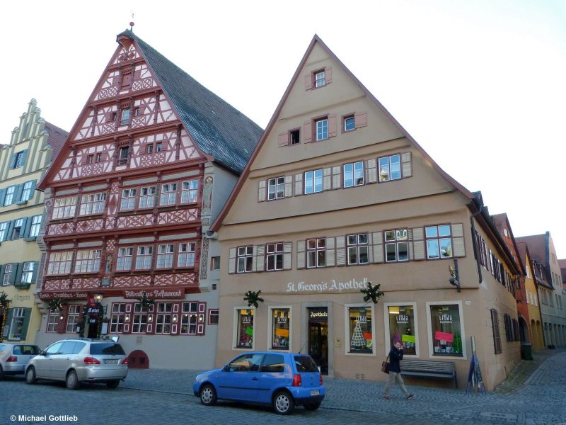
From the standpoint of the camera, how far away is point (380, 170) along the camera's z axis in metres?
19.6

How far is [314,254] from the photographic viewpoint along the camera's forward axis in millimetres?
20547

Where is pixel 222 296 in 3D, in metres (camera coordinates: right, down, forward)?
(-2.90, 4.02, 22.42)

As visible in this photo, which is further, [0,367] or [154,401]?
[0,367]

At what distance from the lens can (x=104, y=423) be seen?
30.1 ft

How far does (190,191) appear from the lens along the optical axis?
81.8 feet

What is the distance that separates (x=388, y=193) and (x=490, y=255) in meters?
6.49

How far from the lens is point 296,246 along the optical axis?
21.1 metres

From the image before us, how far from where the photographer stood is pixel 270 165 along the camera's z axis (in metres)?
22.7

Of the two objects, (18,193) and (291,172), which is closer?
(291,172)

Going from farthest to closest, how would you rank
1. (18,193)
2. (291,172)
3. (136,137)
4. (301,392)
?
1. (18,193)
2. (136,137)
3. (291,172)
4. (301,392)

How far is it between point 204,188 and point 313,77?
7.93m

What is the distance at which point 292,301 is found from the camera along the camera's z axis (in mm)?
20516

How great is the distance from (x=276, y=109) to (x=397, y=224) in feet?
27.7

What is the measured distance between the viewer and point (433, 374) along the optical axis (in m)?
16.0

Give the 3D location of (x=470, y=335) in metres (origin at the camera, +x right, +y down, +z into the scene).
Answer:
(6.50, 4.25, 16.17)

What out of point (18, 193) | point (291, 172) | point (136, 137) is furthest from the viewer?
point (18, 193)

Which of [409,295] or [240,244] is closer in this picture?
[409,295]

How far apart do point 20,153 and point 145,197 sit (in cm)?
1449

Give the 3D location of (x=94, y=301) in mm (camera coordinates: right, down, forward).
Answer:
(-10237, 4821, 25375)

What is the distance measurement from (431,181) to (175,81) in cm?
1873

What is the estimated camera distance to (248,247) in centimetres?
2252

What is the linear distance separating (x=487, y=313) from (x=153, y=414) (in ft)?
41.4
